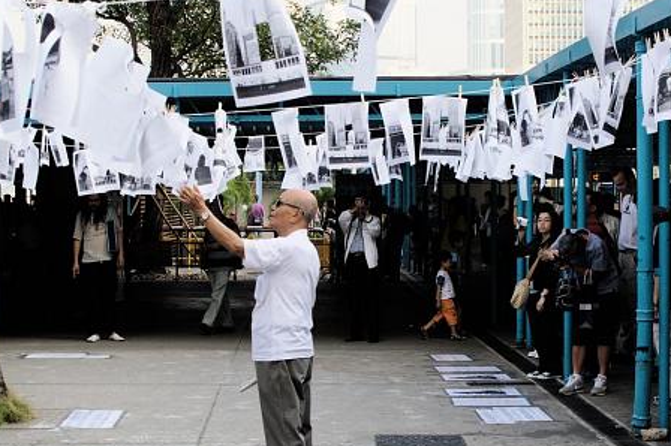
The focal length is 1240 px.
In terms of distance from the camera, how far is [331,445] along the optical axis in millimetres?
8830

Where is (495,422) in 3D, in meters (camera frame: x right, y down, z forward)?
(1.25, 1.57, 9.82)

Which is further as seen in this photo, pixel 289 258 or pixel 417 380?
pixel 417 380

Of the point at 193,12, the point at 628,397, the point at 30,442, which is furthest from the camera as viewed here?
the point at 193,12

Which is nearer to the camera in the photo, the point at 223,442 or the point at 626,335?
the point at 223,442

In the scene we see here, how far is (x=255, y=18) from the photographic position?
322 inches

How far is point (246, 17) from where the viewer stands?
8174 mm

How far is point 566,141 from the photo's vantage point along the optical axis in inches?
435

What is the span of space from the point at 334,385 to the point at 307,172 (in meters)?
3.18

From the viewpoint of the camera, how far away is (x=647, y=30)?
918 cm

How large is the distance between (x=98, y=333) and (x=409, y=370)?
15.6ft

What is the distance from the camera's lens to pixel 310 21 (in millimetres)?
29969

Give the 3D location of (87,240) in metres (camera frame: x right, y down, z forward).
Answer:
(-3.01, 0.21, 14.98)

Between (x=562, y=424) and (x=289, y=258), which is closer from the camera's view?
(x=289, y=258)

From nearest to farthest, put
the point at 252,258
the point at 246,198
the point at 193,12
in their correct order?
1. the point at 252,258
2. the point at 193,12
3. the point at 246,198

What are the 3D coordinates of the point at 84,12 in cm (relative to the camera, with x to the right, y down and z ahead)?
(-156, -131, 766)

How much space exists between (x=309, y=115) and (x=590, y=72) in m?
7.50

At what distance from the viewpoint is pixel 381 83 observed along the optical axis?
15629 mm

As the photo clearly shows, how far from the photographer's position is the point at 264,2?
8.20 m

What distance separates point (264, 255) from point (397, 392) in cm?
518

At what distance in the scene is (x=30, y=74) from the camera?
7.47 m

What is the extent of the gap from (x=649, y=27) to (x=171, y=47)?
21007mm

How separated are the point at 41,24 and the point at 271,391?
9.29 ft
